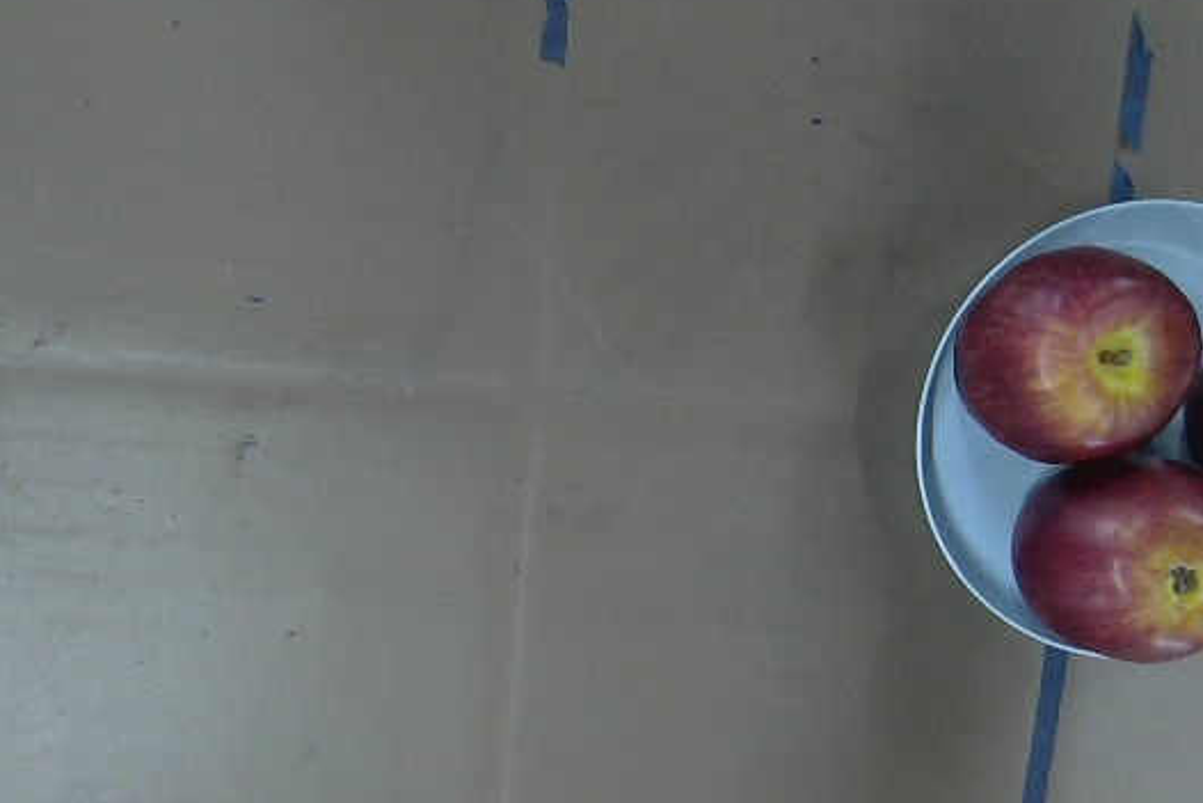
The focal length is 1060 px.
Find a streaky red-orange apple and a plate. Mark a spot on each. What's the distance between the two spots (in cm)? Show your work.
Streaky red-orange apple: at (1080, 344), depth ≈ 36.6 cm
Plate: at (973, 476), depth ≈ 43.4 cm
Offset across the image ≈ 4.3 cm
Depth offset = 43.4 − 36.6 = 6.8 cm
Distance = √(offset across the image² + depth offset²) = √(4.3² + 6.8²) = 8.0 cm
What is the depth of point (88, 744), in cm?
45.7
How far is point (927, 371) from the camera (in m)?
0.436
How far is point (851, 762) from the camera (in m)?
0.458
